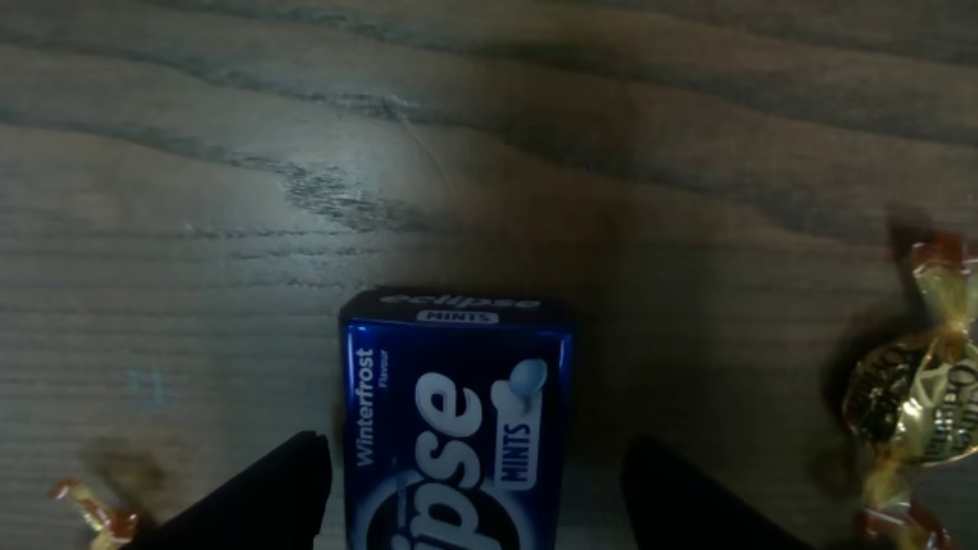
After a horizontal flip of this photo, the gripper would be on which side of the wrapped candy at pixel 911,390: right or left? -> right
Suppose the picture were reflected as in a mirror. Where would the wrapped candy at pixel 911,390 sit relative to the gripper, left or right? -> left
